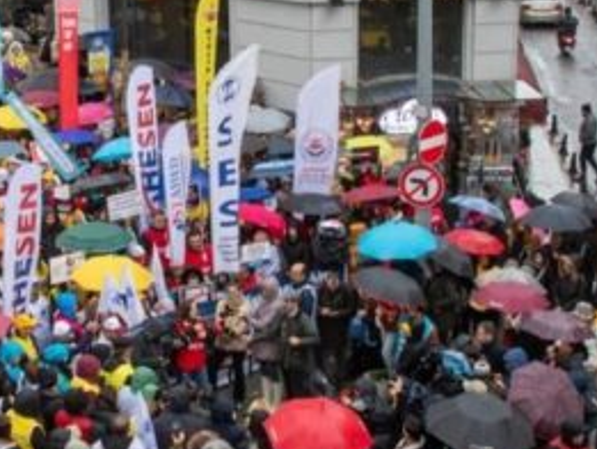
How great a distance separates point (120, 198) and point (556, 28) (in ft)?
105

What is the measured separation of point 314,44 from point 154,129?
1022 centimetres

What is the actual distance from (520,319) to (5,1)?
83.1 feet

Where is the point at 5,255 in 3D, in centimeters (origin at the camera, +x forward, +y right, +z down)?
(1406, -305, 32)

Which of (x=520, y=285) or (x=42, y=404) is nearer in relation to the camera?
(x=42, y=404)

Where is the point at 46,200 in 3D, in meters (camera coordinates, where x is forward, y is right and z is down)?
(18.65, -3.46, -0.33)

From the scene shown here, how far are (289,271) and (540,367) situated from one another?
435 centimetres

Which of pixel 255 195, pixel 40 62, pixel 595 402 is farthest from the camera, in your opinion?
pixel 40 62

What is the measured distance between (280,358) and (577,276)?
168 inches

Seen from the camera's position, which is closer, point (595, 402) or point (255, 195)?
point (595, 402)

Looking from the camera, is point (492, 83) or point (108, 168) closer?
point (108, 168)

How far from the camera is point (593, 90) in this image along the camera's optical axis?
37.2 meters

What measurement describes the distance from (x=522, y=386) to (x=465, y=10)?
1562cm

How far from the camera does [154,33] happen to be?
31.7 meters

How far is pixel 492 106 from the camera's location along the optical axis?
25089 millimetres

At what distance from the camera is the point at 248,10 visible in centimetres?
2810

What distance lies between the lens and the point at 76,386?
12.0m

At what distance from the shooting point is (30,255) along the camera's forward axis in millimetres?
14325

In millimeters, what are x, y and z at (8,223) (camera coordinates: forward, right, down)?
(14019, -3016, -13)

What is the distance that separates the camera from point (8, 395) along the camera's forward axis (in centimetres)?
1206

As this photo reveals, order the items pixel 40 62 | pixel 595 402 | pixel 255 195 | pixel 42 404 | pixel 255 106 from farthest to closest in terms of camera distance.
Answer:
1. pixel 40 62
2. pixel 255 106
3. pixel 255 195
4. pixel 595 402
5. pixel 42 404

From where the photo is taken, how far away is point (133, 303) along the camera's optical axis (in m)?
14.5

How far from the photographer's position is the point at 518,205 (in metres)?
19.7
